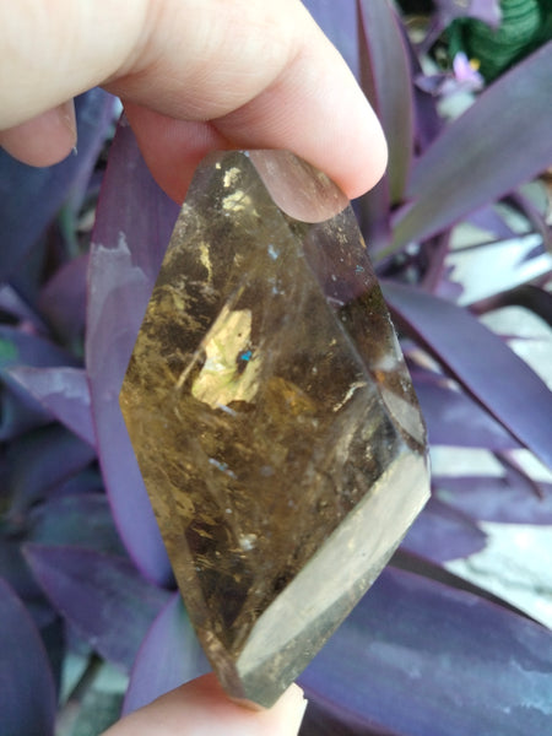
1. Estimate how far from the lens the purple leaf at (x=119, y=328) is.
approximately 6.7 in
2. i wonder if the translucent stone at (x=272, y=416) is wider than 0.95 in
yes
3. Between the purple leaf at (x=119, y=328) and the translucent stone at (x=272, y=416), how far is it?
approximately 1.9 in
